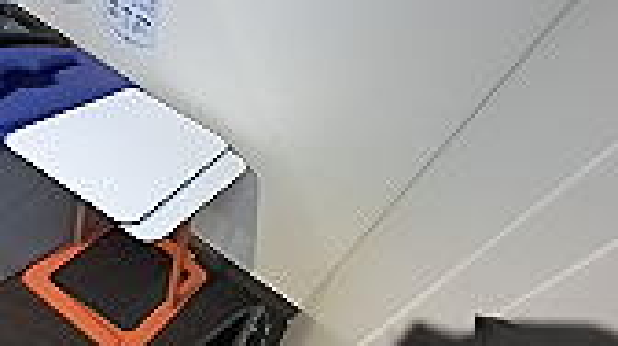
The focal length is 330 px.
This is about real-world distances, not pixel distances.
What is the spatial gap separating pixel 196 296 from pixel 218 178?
1.966ft

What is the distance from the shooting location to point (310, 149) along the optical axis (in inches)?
36.91

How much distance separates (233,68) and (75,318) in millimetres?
926

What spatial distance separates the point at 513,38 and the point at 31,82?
42.93 inches

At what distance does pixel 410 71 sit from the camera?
765 millimetres

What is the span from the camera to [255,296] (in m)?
1.33

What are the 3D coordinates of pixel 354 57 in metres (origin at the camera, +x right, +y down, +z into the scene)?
(0.121, -0.300, 0.790)

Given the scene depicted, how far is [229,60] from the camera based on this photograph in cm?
89.7

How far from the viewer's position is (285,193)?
103.5 cm

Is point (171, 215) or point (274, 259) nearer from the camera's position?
point (171, 215)

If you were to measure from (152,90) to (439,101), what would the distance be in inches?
32.75

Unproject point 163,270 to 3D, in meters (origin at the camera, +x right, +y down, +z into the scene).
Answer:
(-0.543, 0.341, 1.270)

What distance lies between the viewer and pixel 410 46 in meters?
0.74

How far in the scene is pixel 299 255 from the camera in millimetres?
1134

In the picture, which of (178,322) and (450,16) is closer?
(450,16)

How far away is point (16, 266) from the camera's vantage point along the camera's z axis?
1.04 metres

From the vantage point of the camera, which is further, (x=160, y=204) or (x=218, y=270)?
(x=218, y=270)
